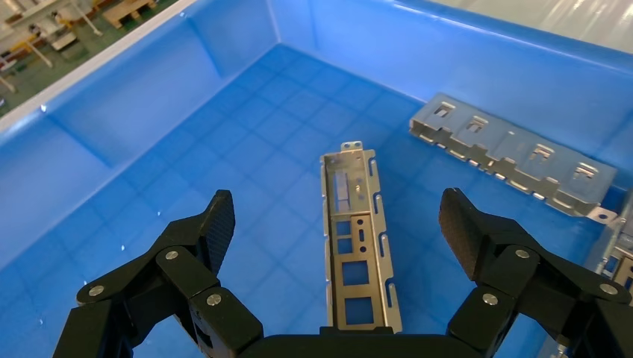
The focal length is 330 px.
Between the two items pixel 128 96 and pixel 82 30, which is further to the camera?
pixel 82 30

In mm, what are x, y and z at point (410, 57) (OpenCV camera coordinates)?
(68, -91, 235)

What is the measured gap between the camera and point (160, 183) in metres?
0.254

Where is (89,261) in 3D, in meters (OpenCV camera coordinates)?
(-0.160, 0.055, 0.227)

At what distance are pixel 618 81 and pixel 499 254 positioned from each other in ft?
0.405

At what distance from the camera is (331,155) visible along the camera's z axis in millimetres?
213

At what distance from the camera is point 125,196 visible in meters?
0.253

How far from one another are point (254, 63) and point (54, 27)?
4.094 m

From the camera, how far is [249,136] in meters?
0.264

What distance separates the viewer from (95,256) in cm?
22.9

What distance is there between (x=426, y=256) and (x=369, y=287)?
0.039m

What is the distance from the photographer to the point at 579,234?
0.179m

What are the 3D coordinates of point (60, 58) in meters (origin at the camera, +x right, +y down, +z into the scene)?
(-2.453, -1.192, 3.076)

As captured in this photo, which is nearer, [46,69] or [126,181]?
[126,181]

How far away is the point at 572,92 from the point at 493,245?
124 mm

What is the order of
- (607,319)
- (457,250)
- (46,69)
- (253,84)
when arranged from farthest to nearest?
(46,69)
(253,84)
(457,250)
(607,319)

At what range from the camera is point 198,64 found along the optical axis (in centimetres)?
27.4

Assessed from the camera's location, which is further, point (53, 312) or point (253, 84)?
point (253, 84)

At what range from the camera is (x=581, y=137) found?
0.617 ft

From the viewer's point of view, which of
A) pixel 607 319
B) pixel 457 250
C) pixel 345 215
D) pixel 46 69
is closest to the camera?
pixel 607 319

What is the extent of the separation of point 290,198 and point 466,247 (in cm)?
12.5

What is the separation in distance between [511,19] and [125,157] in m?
0.366

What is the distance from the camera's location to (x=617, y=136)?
17.5cm
